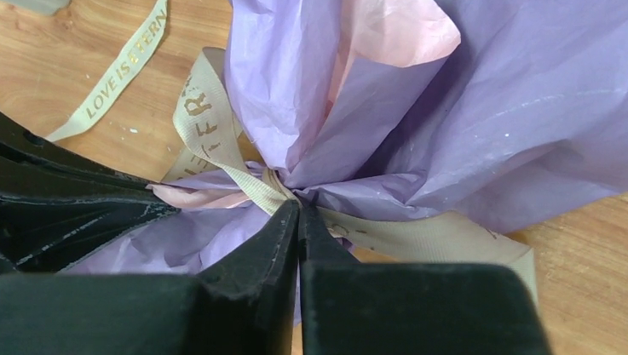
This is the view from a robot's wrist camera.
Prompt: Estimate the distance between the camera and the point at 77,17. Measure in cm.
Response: 29.1 centimetres

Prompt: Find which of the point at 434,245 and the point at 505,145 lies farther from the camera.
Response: the point at 434,245

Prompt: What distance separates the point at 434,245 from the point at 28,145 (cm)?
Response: 18.2 centimetres

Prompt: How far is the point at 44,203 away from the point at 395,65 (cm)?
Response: 15.4 centimetres

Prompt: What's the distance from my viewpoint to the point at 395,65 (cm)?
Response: 12.9 centimetres

